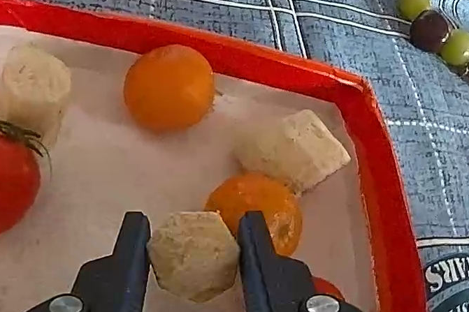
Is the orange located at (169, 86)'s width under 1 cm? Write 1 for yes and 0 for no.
0

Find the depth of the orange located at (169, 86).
157 mm

